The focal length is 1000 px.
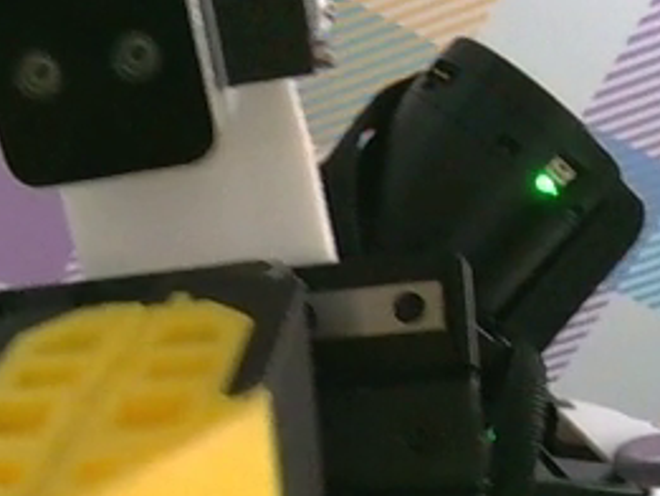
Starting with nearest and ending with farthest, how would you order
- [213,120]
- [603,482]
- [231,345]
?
[231,345], [213,120], [603,482]

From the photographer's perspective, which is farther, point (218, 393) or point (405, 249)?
point (405, 249)

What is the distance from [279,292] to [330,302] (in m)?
0.030

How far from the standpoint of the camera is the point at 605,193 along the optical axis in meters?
0.263

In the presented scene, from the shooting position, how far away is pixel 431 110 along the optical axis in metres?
0.257

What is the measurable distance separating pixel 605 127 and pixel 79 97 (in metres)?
0.556

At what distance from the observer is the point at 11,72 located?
0.563 ft

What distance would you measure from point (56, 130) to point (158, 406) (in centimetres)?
6.8

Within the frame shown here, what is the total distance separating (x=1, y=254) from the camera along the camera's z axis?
0.661m

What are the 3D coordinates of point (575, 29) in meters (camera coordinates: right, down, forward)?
(0.150, -0.133, 0.663)

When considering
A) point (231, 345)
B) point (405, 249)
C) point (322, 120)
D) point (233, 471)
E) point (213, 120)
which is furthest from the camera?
point (322, 120)

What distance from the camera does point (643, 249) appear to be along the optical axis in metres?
0.710

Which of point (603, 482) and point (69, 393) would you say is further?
point (603, 482)

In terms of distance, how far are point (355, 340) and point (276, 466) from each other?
0.200 feet

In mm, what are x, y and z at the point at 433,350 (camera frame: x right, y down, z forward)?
(19, 19, 184)

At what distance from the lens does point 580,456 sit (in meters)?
0.310

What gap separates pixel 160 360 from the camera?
0.461 ft

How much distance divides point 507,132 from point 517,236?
25 millimetres

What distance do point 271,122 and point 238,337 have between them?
0.056m

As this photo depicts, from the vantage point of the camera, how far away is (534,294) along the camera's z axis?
0.879 feet

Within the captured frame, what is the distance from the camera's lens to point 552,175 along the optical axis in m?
0.254

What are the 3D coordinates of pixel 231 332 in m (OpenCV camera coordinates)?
(-0.015, 0.012, 0.146)

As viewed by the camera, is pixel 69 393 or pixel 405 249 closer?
pixel 69 393
